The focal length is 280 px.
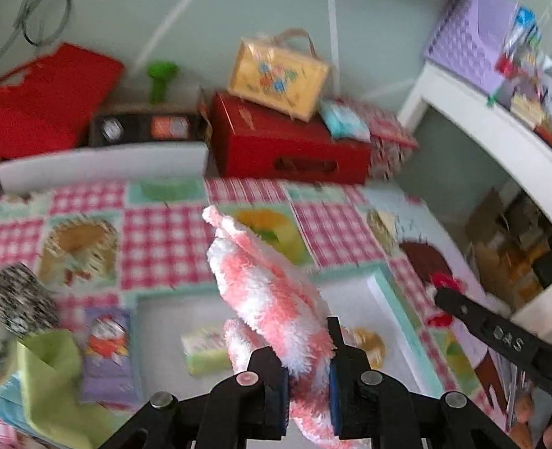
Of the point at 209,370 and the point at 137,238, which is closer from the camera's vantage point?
the point at 209,370

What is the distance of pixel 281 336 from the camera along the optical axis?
82mm

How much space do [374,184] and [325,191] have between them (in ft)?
0.956

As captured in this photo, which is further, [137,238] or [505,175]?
[505,175]

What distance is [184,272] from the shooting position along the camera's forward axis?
0.945 feet

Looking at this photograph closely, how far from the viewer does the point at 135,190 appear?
1.142 ft

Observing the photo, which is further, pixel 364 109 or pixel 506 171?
pixel 506 171

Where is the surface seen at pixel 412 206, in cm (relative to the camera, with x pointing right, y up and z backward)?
(27.8, 4.2, -51.9)

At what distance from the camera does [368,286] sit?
335mm

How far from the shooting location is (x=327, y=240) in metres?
0.384

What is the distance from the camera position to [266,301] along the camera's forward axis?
3.38 inches

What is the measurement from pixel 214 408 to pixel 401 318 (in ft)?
0.947

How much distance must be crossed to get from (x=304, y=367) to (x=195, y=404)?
3.7 cm

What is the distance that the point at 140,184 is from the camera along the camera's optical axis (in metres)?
0.358

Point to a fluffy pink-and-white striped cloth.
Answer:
[268, 295]

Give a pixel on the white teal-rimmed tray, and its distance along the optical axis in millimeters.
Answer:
[389, 294], 308 millimeters

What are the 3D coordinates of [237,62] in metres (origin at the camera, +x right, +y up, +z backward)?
(-0.088, 0.348, -0.516)

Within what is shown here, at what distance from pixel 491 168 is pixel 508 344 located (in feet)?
4.838

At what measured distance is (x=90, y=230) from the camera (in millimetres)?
286
